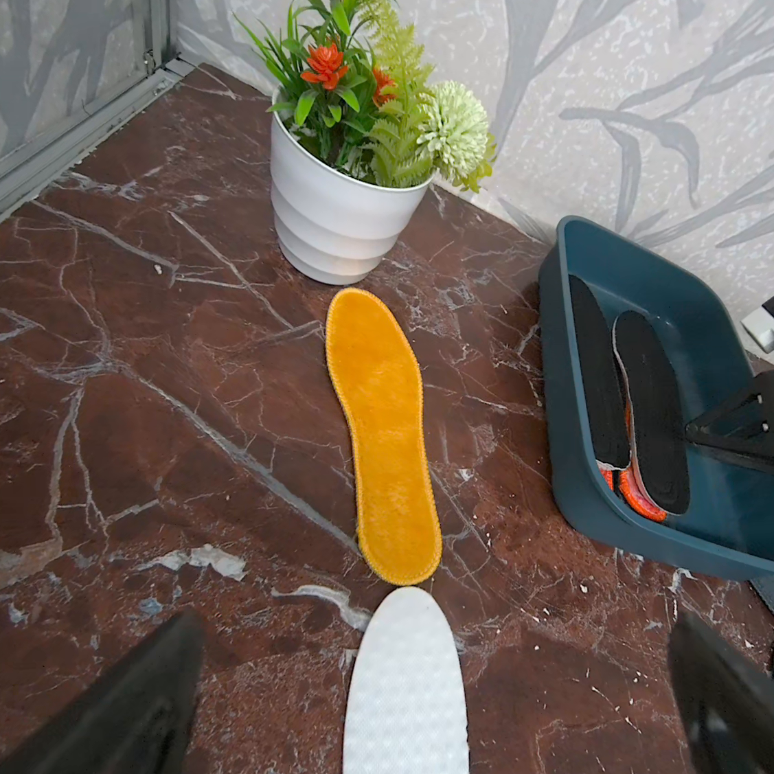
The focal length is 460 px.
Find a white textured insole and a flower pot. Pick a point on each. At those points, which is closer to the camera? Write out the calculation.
White textured insole: at (407, 723), depth ≈ 25.9 cm
Flower pot: at (343, 220), depth ≈ 34.4 cm
Comparison: 25.9 < 34.4
Closer: white textured insole
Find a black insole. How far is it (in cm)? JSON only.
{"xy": [645, 366], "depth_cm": 49.9}
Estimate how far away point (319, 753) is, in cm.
24.0
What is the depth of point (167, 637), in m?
0.086
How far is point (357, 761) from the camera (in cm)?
24.1
